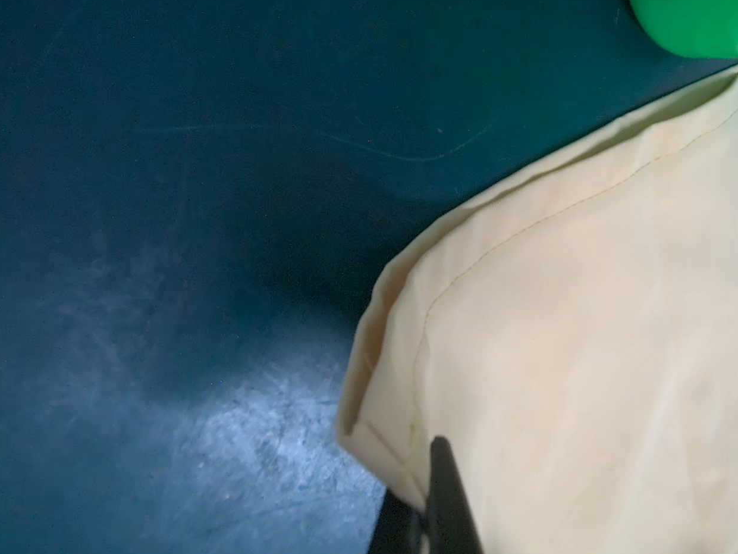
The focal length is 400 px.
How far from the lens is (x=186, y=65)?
105 mm

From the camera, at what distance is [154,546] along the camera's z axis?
0.131 m

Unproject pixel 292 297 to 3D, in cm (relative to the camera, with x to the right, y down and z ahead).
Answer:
(-2.2, 0.5, 12.4)

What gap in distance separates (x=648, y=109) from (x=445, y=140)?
86 mm

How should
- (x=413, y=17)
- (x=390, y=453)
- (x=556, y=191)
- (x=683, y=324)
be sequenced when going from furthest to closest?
(x=683, y=324) → (x=556, y=191) → (x=413, y=17) → (x=390, y=453)

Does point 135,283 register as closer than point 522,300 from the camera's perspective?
Yes

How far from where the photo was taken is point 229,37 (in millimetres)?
105

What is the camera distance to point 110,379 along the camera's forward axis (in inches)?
4.66

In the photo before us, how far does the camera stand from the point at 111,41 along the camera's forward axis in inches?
3.96

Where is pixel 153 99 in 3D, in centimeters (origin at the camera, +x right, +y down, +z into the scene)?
(-5.3, -4.2, 10.5)

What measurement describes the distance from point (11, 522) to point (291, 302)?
0.086 m

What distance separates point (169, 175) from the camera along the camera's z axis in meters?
0.110

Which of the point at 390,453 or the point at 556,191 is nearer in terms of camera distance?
the point at 390,453

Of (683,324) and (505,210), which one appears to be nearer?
(505,210)

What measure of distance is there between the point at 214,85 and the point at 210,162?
18 mm

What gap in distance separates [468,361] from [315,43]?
0.341 ft

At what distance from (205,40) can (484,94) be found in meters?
0.082

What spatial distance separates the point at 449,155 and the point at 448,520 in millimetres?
94

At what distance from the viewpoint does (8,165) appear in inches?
4.04

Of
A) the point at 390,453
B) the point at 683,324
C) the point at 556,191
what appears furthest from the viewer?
the point at 683,324

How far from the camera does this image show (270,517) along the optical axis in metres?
0.138

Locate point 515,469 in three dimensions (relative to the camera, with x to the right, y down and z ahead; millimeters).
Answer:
(56, 68, 151)

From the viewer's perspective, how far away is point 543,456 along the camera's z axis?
0.506 feet
